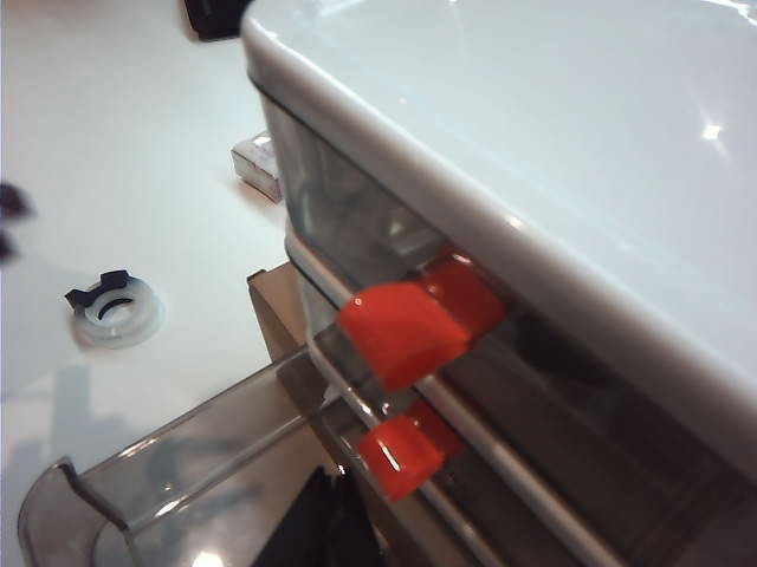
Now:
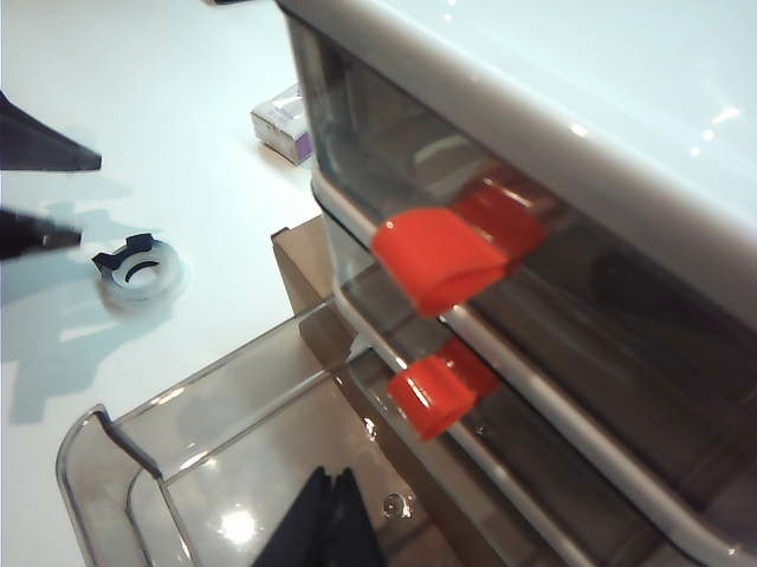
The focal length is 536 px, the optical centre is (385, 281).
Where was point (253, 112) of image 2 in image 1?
[234, 150]
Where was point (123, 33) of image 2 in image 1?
[106, 68]
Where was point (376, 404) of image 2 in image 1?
[349, 453]
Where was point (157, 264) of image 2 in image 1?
[132, 301]
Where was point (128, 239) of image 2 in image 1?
[102, 275]
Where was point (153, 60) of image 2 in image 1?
[135, 95]
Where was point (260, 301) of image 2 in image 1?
[236, 340]
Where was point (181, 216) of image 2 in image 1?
[158, 252]
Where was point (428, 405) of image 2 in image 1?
[397, 467]
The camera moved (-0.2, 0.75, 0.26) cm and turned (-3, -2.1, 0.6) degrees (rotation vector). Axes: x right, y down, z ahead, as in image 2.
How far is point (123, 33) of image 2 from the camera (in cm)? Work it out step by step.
Match in image 1: (106, 68)
Lens distortion: small
With the camera's turn undone = (106, 68) rotated by (3, 2.1, -0.6) degrees = (122, 42)
Disparity in y = 42 - 33 = 9 px, too small to triangulate
Depth ≈ 55.4 cm
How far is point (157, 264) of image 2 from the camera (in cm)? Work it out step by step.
Match in image 1: (132, 301)
Lens distortion: small
With the camera's turn undone = (132, 301) rotated by (3, 2.1, -0.6) degrees = (156, 275)
Disparity in y = 275 - 264 = 11 px
Pixels from centre = 275 - 281 = -6 px
Depth = (focal length · move down - pixels from centre · move ahead) / disparity = (536 · 0.75 - (-6) · 0.26) / 11 = (402 - (-1.56)) / 11 = 403.56 / 11 = 36.7 cm
